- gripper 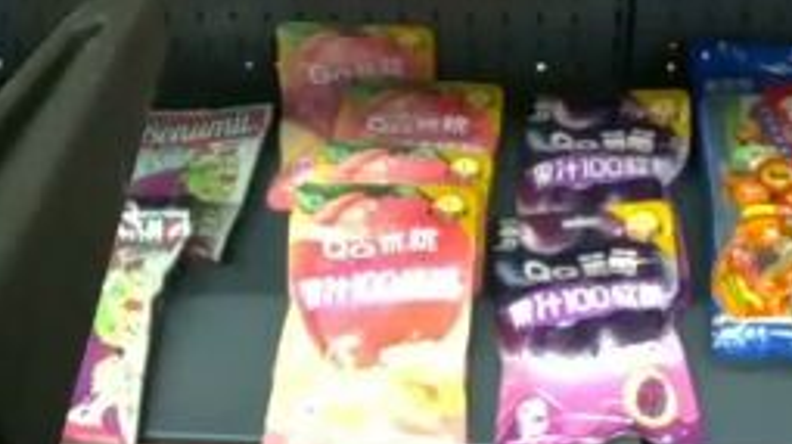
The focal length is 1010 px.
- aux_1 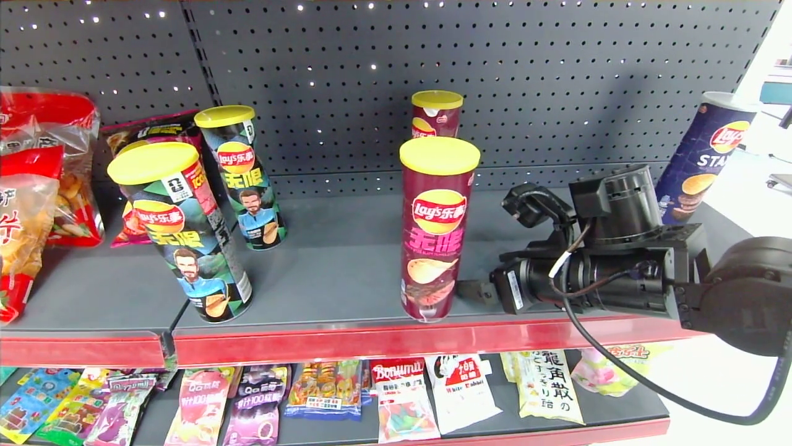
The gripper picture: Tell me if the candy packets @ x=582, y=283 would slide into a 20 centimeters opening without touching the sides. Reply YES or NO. YES
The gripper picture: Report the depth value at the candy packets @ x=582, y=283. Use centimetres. 59.6 centimeters
